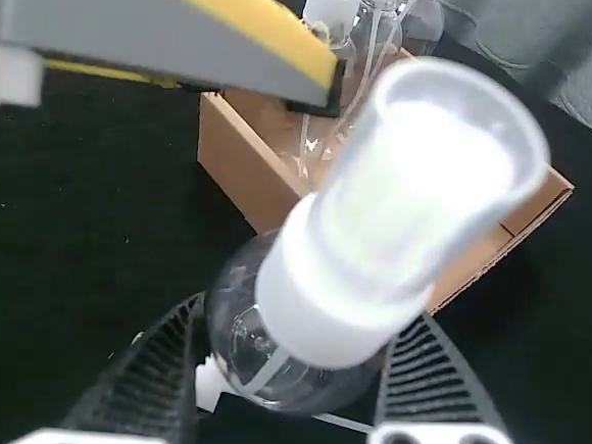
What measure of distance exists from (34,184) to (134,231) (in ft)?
0.18

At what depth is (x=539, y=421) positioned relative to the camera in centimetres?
22.4

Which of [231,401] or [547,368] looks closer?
[231,401]

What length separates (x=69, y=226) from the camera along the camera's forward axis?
22.1cm

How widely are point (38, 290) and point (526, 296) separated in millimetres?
251

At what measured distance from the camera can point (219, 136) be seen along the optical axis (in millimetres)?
230

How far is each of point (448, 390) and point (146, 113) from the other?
0.24m

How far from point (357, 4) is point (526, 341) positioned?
0.621 ft

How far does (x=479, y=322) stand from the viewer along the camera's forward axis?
0.814 ft

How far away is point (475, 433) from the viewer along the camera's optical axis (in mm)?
80

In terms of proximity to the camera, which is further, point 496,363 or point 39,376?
point 496,363

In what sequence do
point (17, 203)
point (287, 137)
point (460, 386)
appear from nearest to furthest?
point (460, 386) < point (17, 203) < point (287, 137)

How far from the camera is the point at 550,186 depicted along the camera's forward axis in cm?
26.4

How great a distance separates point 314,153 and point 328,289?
0.21 m

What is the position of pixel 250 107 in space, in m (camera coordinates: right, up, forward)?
(-0.027, 0.067, 0.270)

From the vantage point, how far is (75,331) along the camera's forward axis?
0.20m

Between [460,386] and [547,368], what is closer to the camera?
[460,386]

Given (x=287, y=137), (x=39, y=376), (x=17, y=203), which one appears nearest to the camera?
(x=39, y=376)

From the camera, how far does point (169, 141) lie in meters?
0.27

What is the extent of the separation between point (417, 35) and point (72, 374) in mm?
237

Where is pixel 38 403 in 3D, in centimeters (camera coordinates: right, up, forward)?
(-9.9, -7.0, 17.8)

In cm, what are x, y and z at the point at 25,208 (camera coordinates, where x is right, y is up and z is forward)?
(-12.9, 0.6, 22.0)

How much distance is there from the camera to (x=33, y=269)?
205mm
